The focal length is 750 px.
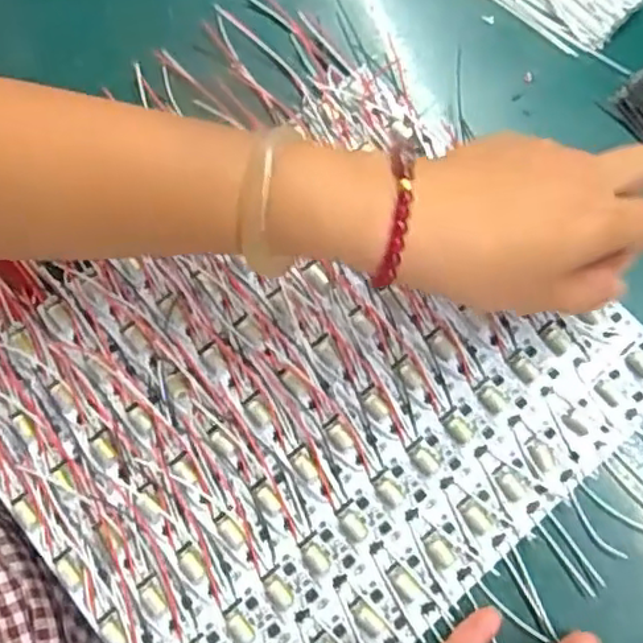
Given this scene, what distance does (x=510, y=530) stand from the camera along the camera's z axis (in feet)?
1.132

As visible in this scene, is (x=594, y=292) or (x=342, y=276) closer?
(x=594, y=292)

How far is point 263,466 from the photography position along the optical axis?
0.357 m

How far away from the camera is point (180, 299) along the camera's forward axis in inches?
15.15

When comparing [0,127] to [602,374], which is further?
[602,374]

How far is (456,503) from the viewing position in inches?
13.79

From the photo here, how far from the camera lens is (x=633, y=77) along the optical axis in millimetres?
413

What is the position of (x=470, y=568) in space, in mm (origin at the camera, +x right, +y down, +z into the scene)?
(69, 114, 340)

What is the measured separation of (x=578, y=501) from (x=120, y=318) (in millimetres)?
244

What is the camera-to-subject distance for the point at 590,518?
1.133 ft

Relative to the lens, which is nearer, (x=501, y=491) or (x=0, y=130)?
(x=0, y=130)

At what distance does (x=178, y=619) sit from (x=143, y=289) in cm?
16.2

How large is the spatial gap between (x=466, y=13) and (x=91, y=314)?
0.274m

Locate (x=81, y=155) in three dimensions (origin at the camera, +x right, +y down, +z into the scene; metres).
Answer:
(-0.096, -0.066, 0.303)

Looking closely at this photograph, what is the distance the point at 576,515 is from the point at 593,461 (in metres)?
0.027

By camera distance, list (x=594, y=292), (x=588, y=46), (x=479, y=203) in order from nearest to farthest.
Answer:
(x=479, y=203), (x=594, y=292), (x=588, y=46)

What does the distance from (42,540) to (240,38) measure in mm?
293

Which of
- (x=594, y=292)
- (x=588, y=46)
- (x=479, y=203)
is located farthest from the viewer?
(x=588, y=46)

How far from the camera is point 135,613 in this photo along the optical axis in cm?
34.1

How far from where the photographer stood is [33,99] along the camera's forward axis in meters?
0.311

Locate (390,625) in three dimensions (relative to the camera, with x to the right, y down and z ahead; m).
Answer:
(0.031, 0.137, 0.334)

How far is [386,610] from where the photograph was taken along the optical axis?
0.336 metres

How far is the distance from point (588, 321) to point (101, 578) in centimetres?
26.5
